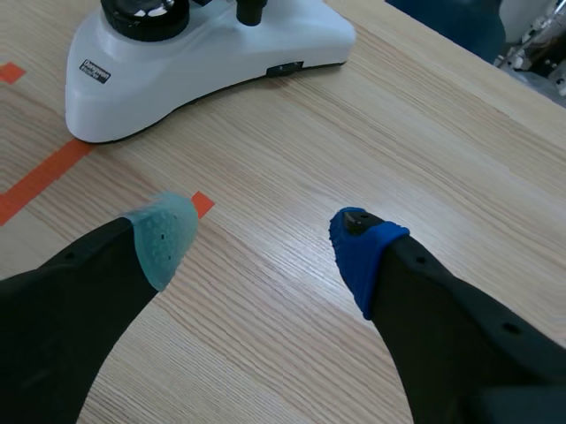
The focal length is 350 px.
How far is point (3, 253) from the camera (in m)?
0.25
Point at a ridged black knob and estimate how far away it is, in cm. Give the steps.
Pixel: (140, 19)
Edges: (108, 20), (188, 20)
Size in the image = 188 - 108 = 80 px
Physical size ~ 5.8 cm
Depth = focal length * physical size / size in the image = 350 * 5.8 / 80 = 25.4 cm
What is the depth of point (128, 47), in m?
0.26
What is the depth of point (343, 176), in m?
0.34
